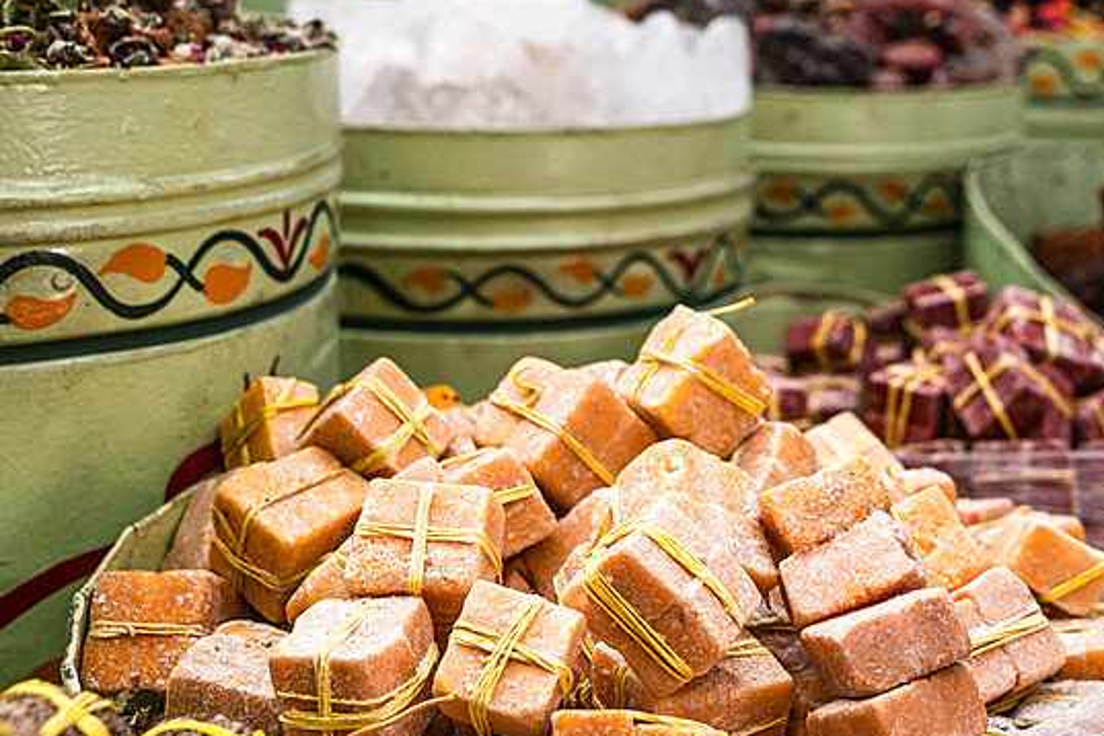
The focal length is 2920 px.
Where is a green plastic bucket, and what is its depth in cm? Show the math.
Pixel: (533, 241)
Endpoints: (340, 274), (747, 204)
Span in pixels = sqrt((747 - 340)**2 + (274 - 204)**2) = 413 px
Actual span ~ 27.3 cm
Distance = focal length * actual span / span in pixels = 2920 * 27.3 / 413 = 193.0 cm
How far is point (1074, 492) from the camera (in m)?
1.79
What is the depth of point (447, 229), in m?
1.92
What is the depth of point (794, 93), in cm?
242.3
